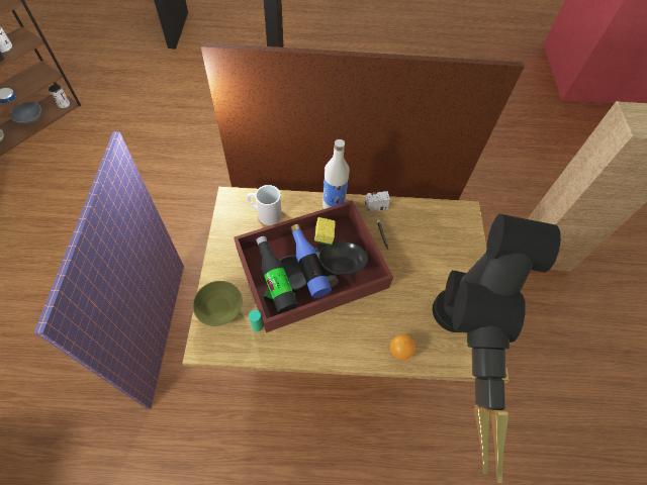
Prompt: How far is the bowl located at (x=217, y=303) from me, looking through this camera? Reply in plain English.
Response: About 4.4 ft from the camera.

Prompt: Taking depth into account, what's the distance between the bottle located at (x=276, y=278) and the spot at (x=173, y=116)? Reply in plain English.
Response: ~5.7 ft

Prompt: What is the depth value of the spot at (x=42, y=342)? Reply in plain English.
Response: Looks like 6.3 ft.

